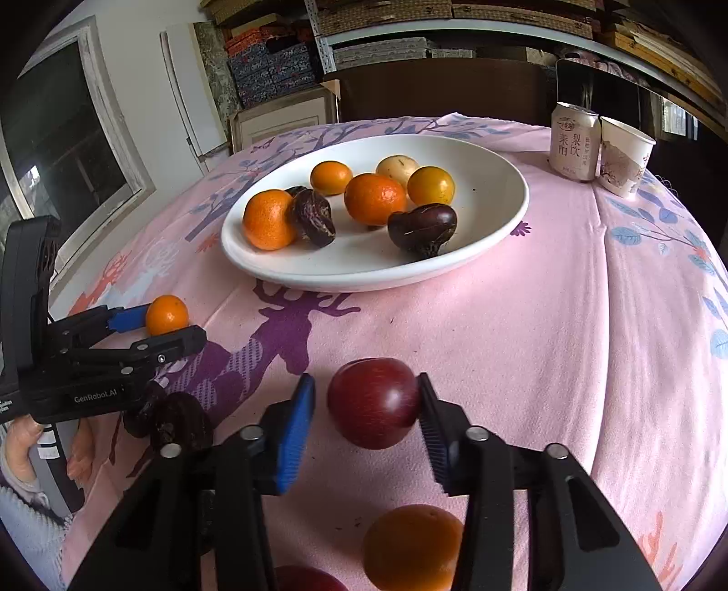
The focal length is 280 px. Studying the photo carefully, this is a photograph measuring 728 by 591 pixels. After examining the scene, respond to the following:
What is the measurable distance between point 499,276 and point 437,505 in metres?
0.136

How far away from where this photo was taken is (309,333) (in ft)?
0.530

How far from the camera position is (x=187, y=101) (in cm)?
87.7

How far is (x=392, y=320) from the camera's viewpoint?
157 mm

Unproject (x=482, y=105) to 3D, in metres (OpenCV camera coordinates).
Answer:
(0.424, -0.750, 0.757)

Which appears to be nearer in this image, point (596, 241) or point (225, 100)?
point (596, 241)

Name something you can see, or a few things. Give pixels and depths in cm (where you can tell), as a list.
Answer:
- large white oval ceramic plate (496, 182): 20.7 cm
- shaded orange fruit (412, 548): 6.2 cm
- white paper cup (626, 157)
- glossy round dark red plum (374, 403): 9.6 cm
- dark brown wrinkled fruit (182, 425): 11.3 cm

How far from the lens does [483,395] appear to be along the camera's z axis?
0.389 feet

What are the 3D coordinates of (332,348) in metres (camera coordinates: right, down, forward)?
(-0.018, 0.021, 0.152)

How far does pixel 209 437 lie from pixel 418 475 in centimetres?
10.6

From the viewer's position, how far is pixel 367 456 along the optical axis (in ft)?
0.366

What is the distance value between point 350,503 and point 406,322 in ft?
0.322

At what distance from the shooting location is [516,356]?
12.7 cm

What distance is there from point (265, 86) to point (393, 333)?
1.557 m

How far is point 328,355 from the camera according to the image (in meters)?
0.150

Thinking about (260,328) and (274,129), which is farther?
(274,129)

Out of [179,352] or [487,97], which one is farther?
[487,97]

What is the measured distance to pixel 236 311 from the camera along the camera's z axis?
0.188 m
